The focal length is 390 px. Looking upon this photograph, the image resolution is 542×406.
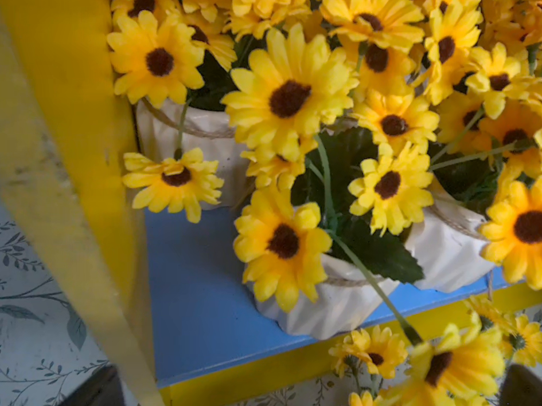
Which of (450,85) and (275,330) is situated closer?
(450,85)

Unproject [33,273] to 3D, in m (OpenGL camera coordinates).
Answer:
(-0.210, -0.057, -0.378)

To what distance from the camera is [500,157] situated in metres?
0.162

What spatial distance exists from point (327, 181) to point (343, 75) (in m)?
0.065

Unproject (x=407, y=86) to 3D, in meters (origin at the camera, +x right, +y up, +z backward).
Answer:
(0.052, 0.041, -0.137)

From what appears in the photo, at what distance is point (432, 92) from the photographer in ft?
0.478

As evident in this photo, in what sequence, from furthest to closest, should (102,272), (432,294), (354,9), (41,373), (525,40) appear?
(41,373), (432,294), (525,40), (354,9), (102,272)

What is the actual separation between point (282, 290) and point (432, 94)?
0.301ft

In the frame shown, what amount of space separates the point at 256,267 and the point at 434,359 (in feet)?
0.201

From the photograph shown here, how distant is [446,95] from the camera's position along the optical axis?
0.495 ft

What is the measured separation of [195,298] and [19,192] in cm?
16.9

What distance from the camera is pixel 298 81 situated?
11.3 cm

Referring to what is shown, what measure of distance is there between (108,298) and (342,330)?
0.460 feet

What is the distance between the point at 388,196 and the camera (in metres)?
0.156

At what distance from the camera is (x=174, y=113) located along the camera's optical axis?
0.670 ft

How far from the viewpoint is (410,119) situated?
15.5 cm

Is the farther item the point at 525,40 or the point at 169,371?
the point at 169,371

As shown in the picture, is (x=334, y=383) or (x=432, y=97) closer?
(x=432, y=97)

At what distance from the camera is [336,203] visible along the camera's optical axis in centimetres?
18.3

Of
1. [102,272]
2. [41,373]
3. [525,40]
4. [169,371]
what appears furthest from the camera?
[41,373]

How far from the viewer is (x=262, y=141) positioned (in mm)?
109

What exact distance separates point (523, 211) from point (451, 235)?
0.078m

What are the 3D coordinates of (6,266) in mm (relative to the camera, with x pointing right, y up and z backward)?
(-233, -51, -378)
